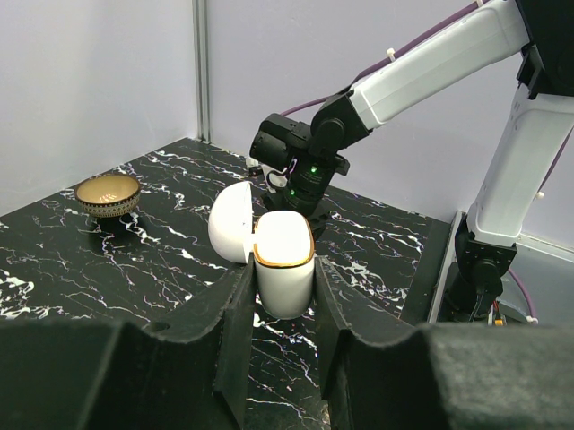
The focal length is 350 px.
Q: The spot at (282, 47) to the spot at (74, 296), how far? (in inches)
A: about 26.6 in
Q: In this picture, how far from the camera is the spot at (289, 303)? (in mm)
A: about 128 mm
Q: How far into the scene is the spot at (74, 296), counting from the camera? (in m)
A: about 0.506 m
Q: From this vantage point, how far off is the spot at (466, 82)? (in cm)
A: about 68.1 cm
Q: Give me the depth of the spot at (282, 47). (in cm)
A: about 82.0 cm
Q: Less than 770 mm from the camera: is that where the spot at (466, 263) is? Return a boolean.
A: true
